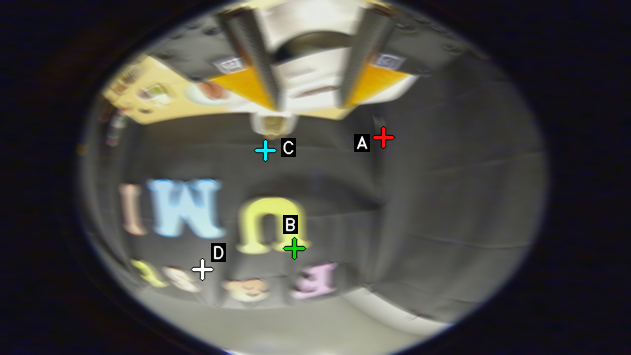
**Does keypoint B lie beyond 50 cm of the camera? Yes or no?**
Yes.

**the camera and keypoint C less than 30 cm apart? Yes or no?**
No.

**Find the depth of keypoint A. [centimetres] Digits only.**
90.1

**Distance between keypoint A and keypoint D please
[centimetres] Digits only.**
140.6

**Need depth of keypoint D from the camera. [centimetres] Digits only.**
54.4

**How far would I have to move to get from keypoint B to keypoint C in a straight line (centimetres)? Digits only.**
61.0

